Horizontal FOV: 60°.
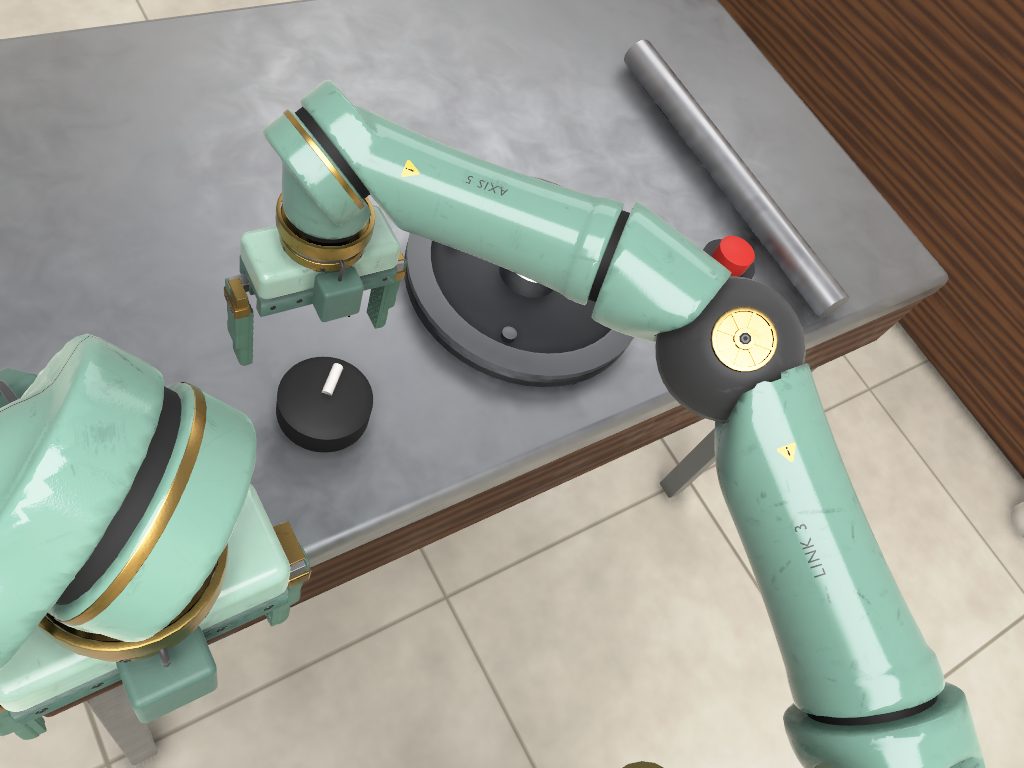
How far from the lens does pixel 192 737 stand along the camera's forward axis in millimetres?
1409

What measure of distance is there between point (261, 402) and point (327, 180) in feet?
1.167

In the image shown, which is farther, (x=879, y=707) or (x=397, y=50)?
(x=397, y=50)

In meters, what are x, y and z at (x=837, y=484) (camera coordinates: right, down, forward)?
(0.192, 0.059, 0.521)

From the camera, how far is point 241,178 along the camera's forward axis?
3.213ft

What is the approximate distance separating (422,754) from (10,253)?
3.394 ft

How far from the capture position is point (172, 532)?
0.788ft

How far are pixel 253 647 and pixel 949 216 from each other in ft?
5.889

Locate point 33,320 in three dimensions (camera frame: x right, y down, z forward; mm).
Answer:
(-451, -60, 833)

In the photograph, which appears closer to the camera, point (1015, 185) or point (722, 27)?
point (722, 27)

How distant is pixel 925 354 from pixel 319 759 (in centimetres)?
174.4

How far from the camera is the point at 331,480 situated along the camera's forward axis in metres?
0.832

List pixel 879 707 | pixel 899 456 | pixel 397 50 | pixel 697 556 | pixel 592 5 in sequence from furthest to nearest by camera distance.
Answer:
pixel 899 456 > pixel 697 556 > pixel 592 5 > pixel 397 50 > pixel 879 707

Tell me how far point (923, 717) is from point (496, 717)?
115.6 cm

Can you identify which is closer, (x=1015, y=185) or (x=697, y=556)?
(x=697, y=556)

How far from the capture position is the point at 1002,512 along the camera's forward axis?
208.7 cm

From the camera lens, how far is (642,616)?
5.627ft

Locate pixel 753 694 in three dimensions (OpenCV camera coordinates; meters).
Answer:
(0.464, 0.596, 1.696)

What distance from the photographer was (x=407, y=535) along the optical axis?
920 mm

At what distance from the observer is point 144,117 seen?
0.986 metres

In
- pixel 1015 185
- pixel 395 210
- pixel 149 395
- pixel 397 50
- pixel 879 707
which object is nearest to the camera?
pixel 149 395

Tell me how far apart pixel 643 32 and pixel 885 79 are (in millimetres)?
1083

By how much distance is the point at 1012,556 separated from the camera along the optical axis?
2030mm
